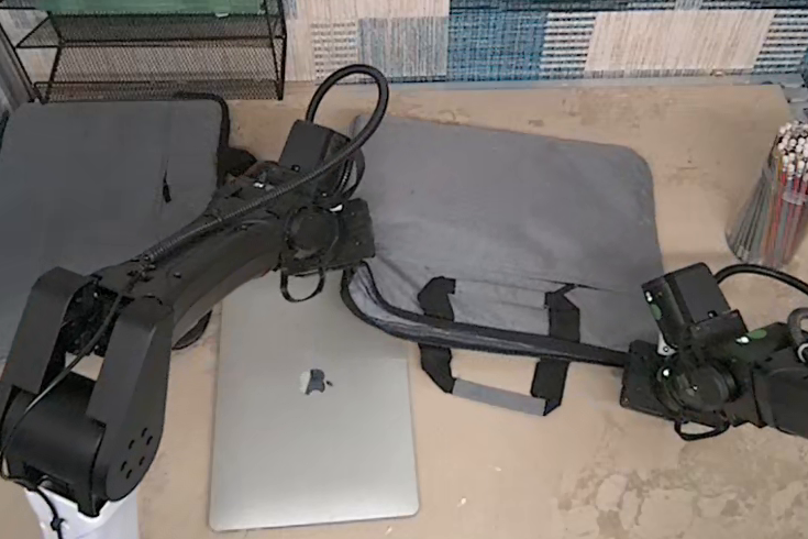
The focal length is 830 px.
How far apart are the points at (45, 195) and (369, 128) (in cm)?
56.3
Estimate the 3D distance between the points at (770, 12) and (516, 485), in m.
0.755
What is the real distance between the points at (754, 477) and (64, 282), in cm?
72.8
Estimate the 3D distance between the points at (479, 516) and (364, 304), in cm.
25.2
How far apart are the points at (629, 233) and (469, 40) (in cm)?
36.7
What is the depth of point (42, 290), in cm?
52.6
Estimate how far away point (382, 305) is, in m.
0.943
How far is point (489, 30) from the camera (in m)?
1.209
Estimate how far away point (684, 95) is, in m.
1.236
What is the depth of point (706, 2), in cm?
118.0
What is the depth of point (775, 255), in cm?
101.9
